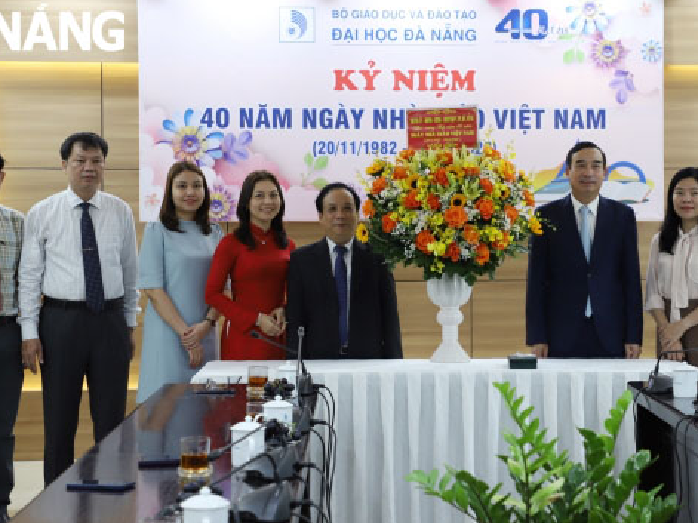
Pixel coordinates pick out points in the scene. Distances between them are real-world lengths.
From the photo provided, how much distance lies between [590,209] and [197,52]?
2.69 meters

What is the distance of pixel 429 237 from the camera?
11.9 feet

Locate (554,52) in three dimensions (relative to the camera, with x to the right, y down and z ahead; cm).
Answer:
(125, -127, 570)

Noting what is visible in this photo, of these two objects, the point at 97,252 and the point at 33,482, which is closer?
the point at 97,252

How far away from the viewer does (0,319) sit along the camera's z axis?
4212 millimetres

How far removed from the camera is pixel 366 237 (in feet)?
12.2

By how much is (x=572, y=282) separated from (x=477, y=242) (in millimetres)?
710

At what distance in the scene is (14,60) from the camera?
5.79 metres

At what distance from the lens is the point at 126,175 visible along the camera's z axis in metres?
5.88

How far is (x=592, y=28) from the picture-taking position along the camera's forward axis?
5.70 metres

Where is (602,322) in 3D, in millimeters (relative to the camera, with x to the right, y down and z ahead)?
(1106, 265, 4069)

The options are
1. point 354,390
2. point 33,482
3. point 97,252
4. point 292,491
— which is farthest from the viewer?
point 33,482

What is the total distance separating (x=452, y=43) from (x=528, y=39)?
464mm

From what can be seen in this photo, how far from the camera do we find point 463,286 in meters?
3.84

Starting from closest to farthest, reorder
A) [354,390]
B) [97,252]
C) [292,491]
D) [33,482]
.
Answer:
[292,491] < [354,390] < [97,252] < [33,482]

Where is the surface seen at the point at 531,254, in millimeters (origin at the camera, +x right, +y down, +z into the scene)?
(816, -33, 4193)

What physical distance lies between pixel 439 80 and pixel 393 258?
2.25m

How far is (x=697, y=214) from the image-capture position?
4.19 metres

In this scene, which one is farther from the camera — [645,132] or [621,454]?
[645,132]

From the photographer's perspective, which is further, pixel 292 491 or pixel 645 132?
pixel 645 132

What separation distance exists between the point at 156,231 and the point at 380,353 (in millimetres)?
1155

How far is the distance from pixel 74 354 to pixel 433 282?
160 cm

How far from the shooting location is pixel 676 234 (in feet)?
14.0
